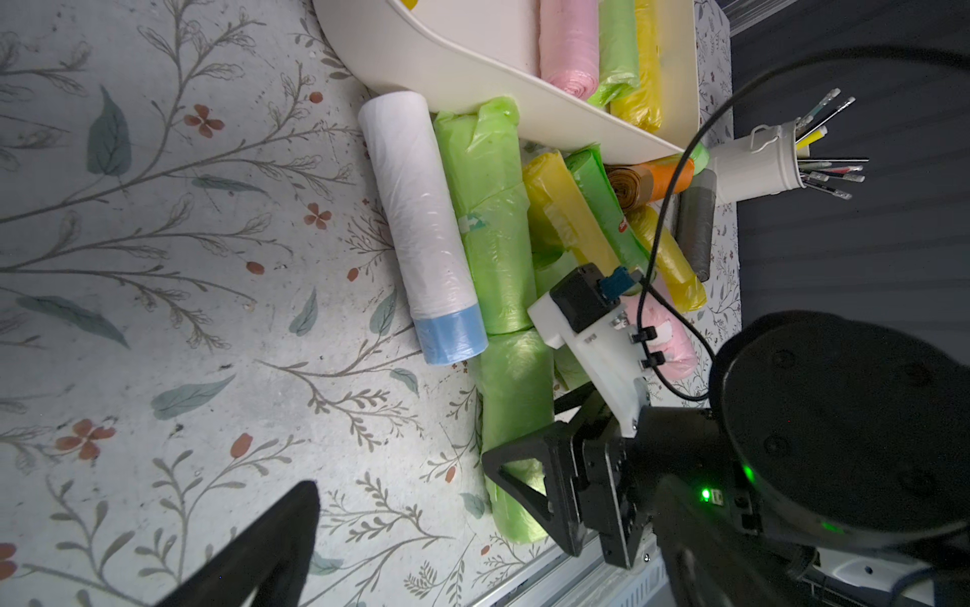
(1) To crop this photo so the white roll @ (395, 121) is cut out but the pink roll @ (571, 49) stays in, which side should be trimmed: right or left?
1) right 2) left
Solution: 2) left
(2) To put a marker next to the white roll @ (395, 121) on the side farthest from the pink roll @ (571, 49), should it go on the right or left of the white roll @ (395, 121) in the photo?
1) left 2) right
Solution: 1) left
